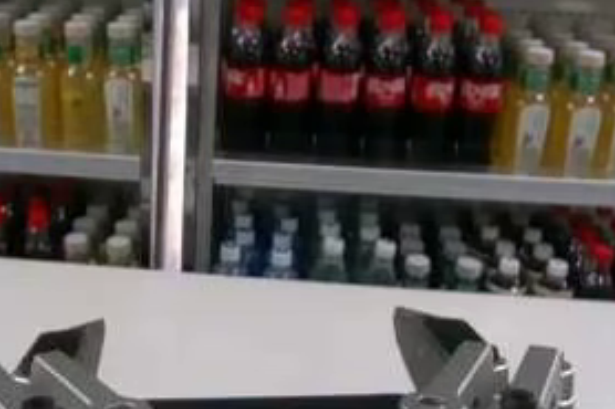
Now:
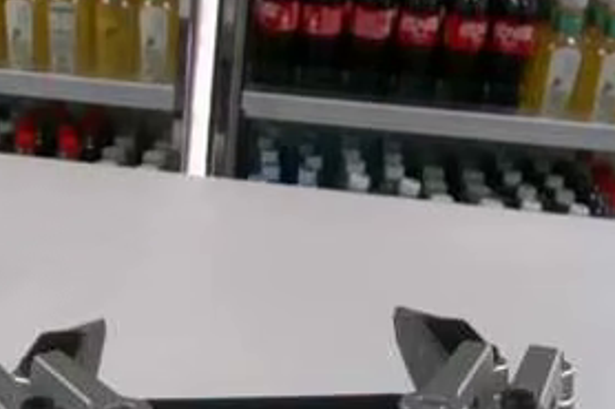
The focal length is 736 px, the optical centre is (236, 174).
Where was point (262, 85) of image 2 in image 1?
[231, 151]
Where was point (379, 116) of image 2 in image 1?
[351, 178]
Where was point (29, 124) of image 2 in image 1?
out of view
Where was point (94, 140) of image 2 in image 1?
[65, 210]
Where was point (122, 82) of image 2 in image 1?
[90, 154]
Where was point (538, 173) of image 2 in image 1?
[516, 227]
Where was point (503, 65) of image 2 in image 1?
[472, 123]
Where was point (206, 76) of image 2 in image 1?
[172, 148]
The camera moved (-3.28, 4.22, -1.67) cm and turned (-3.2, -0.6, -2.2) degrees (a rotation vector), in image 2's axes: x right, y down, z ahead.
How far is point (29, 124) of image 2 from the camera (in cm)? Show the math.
In image 1: out of view, so can't triangulate
Depth ≈ 126.5 cm
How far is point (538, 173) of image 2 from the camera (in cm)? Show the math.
In image 1: (516, 227)
Lens distortion: small
Corrected for the turn = (516, 227) rotated by (3.2, 0.6, 2.2) degrees = (523, 197)
Shift in y = 197 - 173 = 24 px
Pixels from centre = 197 - 174 = 23 px
Depth = (focal length × move down - pixels from centre × move ahead) / shift = (736 × 4.22 - 23 × (-1.67)) / 24 = (3105.92 - (-38.41)) / 24 = 3144.33 / 24 = 131.0 cm
